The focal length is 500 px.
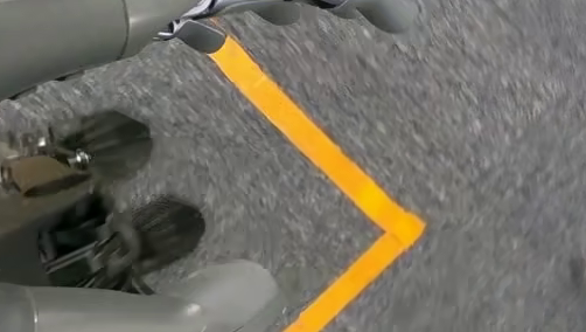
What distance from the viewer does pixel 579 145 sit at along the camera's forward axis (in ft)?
2.567

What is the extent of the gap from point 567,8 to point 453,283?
1.458 feet

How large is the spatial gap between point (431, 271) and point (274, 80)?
38.4 centimetres

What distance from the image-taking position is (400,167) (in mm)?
722

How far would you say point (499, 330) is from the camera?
0.841m

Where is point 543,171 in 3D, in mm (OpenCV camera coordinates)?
(389, 8, 780)

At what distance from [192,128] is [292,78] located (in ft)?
0.475

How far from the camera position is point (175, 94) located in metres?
0.630

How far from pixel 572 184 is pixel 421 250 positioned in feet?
0.889

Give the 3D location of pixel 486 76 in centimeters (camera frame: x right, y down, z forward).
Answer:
(27.7, -12.9, 71.6)

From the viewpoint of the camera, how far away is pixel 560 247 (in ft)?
2.709

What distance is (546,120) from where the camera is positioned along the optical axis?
75.8cm

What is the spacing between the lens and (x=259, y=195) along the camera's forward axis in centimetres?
68.5

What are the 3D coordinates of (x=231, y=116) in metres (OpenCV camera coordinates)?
(-0.080, -0.065, 0.653)

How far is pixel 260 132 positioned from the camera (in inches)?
26.13

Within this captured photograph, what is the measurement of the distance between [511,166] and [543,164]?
0.185ft

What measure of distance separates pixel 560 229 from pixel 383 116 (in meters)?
0.374

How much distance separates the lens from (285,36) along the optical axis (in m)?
0.638
